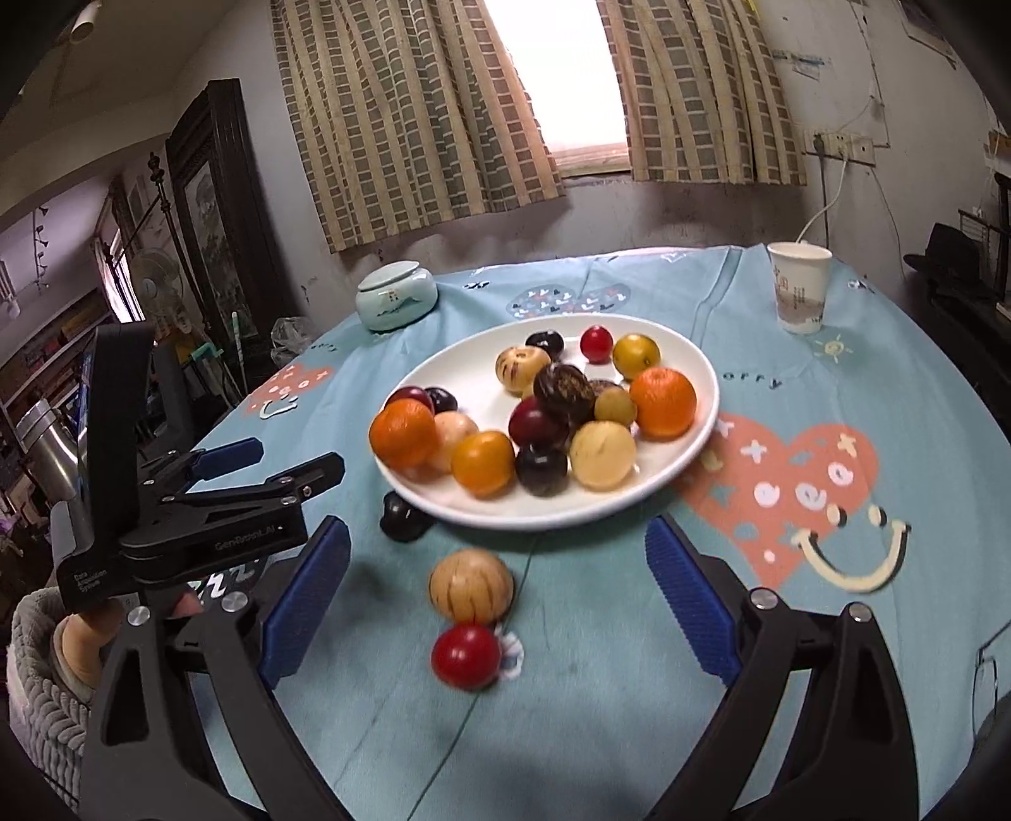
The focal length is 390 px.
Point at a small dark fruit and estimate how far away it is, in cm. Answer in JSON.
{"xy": [443, 400], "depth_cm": 30.8}
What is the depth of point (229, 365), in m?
1.643
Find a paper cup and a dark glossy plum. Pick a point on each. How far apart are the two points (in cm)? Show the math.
Paper cup: pixel (798, 263), depth ≈ 26.7 cm
Dark glossy plum: pixel (542, 472), depth ≈ 21.8 cm
Difference across the image ≈ 31.1 cm
Depth difference = 26.7 − 21.8 = 4.9 cm
Straight-line distance = √(difference across the image² + depth difference²) = √(31.1² + 4.9²) = 31.5 cm
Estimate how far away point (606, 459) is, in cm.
20.6
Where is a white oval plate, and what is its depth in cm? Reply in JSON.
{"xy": [461, 369], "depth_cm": 37.2}
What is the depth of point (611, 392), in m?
0.228
